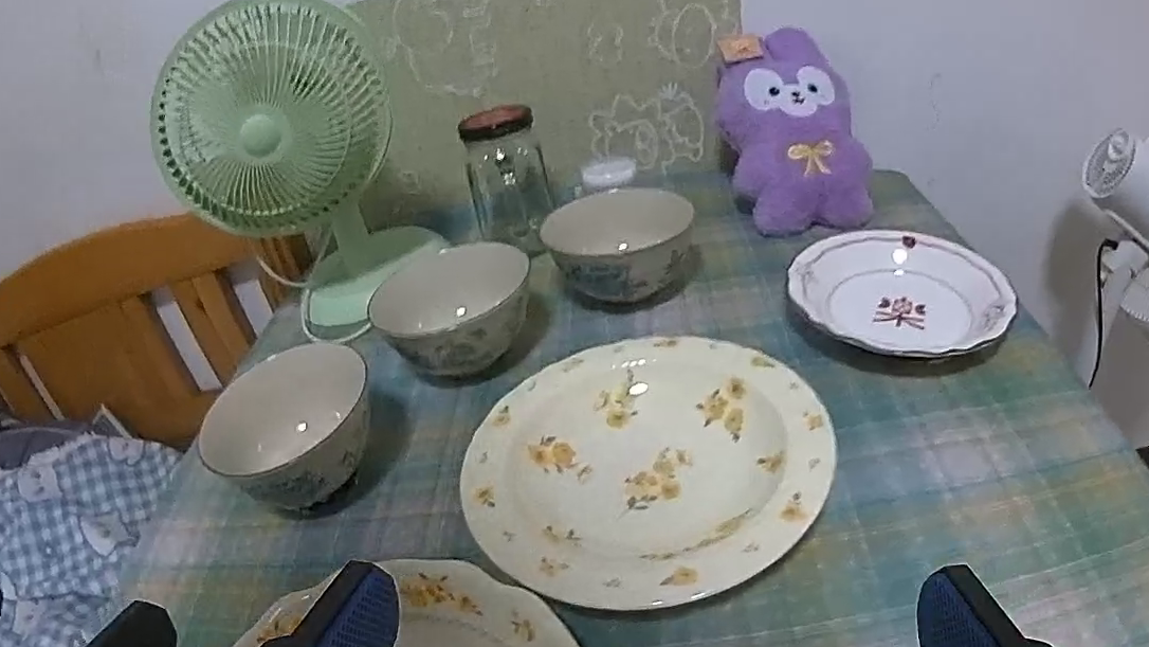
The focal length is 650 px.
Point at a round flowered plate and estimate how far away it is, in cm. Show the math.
Pixel: (640, 474)
Endpoints: (462, 492), (835, 454)
Size in pixels = √((835 - 462)² + (492 - 454)²) = 375 px
True size ≈ 20.2 cm
Depth = focal length · true size / size in pixels = 650 · 20.2 / 375 = 35.0 cm
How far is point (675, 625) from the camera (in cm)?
30.4
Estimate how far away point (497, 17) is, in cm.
59.2
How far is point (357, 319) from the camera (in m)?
0.57
